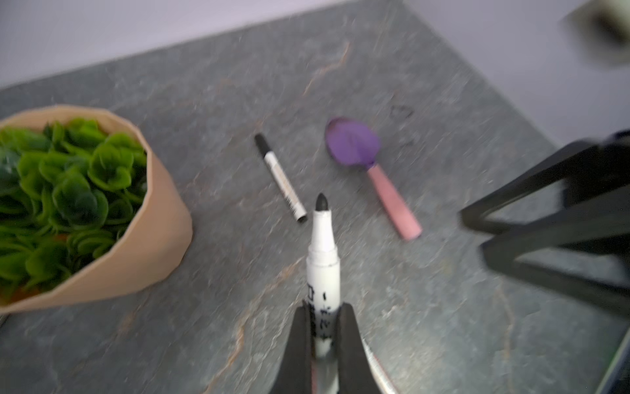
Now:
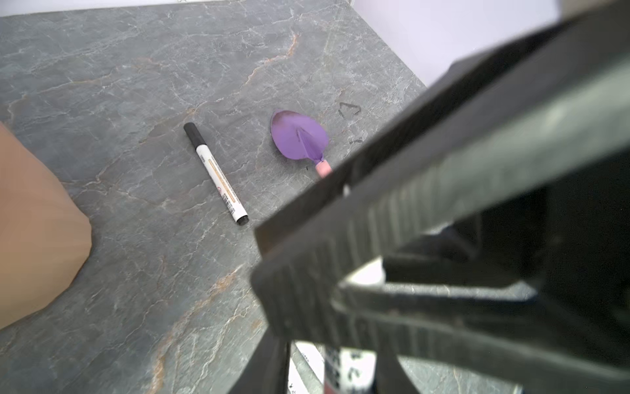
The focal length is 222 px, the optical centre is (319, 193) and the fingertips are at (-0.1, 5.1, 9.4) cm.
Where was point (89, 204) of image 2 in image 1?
[189, 201]
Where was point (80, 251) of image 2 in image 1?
[186, 237]
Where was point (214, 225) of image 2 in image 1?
[279, 222]
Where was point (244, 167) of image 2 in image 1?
[303, 171]
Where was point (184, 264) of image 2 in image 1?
[257, 254]
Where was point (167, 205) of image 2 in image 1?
[243, 203]
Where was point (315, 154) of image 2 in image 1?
[367, 158]
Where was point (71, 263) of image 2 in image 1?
[180, 247]
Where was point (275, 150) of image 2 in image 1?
[330, 155]
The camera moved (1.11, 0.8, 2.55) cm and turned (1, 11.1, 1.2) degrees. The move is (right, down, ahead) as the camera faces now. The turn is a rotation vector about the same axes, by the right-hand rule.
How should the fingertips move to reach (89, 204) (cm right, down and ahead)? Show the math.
Same point in image 1: (189, 201)
Lens distortion: small
Corrected for the turn = (189, 201) rotated by (-1, -11.1, -1.2) degrees = (123, 210)
Disparity in x = 123 − 89 = 34 px
Pixels from centre = 123 − 319 = -196 px
Depth = (focal length × move right − pixels from centre × move ahead) / disparity = (222 × 1.11 − (-196) × 2.55) / 34 = (246.42 − (-499.8)) / 34 = 746.22 / 34 = 21.9 cm
Right of the camera = (x − centre x) × depth / focal length = (89 − 319) × 21.9 / 222 = -22.7 cm
Down from the camera = (y − centre y) × depth / focal length = (204 − 193) × 21.9 / 222 = 1.1 cm
Offset = (right, down, depth) − fingertips = (-22.7, 1.1, 21.9) − (-0.1, 5.1, 9.4) = (-22.6, -4.0, 12.5) cm
If I closed now, would that point be between the fingertips? no
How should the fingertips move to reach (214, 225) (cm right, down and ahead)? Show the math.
Same point in image 1: (279, 222)
Lens distortion: small
Corrected for the turn = (279, 222) rotated by (-1, -11.1, -1.2) degrees = (233, 229)
Disparity in x = 233 − 214 = 19 px
Pixels from centre = 233 − 319 = -86 px
Depth = (focal length × move right − pixels from centre × move ahead) / disparity = (222 × 1.11 − (-86) × 2.55) / 19 = (246.42 − (-219.3)) / 19 = 465.72 / 19 = 24.5 cm
Right of the camera ≈ -11.6 cm
Down from the camera ≈ 3.3 cm
Offset = (right, down, depth) − fingertips = (-11.6, 3.3, 24.5) − (-0.1, 5.1, 9.4) = (-11.5, -1.8, 15.1) cm
If I closed now, would that point be between the fingertips? no
